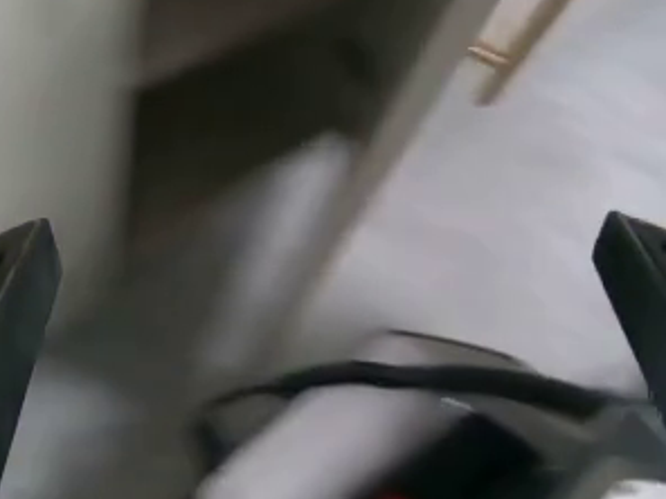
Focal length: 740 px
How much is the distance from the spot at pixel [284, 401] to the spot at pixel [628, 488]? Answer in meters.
0.282 meters
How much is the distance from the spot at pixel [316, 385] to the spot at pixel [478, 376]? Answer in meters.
0.159 meters
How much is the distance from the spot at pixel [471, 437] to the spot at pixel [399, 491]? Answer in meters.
0.087 meters
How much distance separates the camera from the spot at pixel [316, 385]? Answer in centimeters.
62.6 centimeters
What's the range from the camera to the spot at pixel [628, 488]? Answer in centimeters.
44.4 centimeters
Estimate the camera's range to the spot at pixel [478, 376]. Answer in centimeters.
68.5 centimeters
